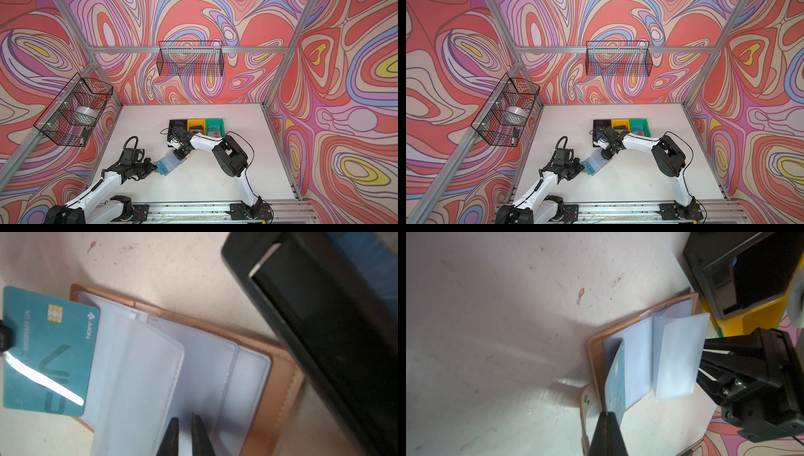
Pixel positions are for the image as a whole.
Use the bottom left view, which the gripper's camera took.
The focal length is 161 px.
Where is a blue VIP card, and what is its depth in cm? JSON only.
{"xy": [47, 355], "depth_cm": 11.3}
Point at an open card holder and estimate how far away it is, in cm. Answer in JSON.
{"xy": [286, 389], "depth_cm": 8.3}
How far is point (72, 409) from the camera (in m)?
0.128
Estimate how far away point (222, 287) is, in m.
0.092
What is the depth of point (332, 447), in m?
0.079
